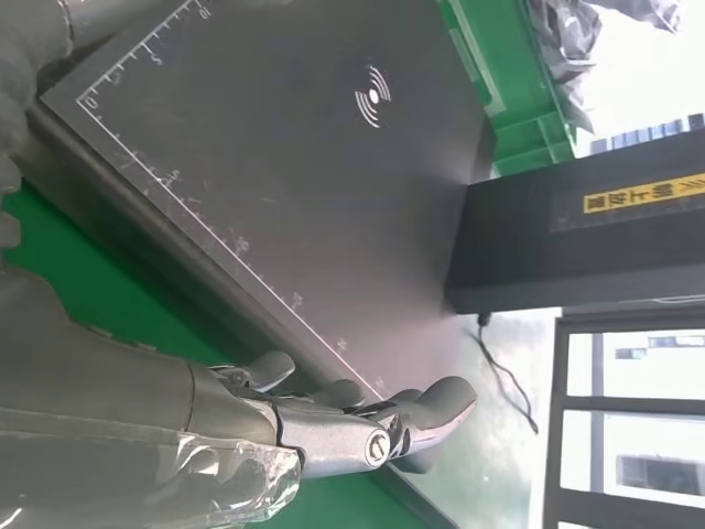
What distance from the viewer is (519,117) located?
0.610 meters

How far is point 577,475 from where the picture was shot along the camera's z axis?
2.610m

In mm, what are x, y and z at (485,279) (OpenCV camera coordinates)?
(116, 13, 418)

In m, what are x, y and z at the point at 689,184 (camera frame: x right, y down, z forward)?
(0.260, -0.062, 0.368)

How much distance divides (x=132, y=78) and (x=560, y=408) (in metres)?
3.156

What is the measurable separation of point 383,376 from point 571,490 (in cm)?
274.1

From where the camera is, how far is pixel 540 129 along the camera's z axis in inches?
23.87

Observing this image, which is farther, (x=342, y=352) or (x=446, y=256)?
(x=446, y=256)

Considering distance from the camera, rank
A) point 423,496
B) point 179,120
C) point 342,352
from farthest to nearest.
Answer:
point 423,496 → point 342,352 → point 179,120

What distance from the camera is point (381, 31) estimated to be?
1.369 ft

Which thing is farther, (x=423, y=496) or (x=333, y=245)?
(x=423, y=496)

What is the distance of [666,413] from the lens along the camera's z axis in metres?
2.715

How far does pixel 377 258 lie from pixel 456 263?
0.400ft

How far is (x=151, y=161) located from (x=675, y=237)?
353 millimetres

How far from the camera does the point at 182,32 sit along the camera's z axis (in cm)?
24.4

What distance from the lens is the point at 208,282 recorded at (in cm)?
24.5

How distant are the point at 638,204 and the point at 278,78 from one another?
0.296 meters

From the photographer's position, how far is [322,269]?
30.5 cm

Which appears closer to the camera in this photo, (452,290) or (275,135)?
(275,135)

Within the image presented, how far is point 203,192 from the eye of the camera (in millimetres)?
240

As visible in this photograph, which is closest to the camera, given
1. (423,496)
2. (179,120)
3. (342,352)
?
(179,120)

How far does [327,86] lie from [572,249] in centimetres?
23.3

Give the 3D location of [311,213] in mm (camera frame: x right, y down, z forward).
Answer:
(-27, -33, 305)
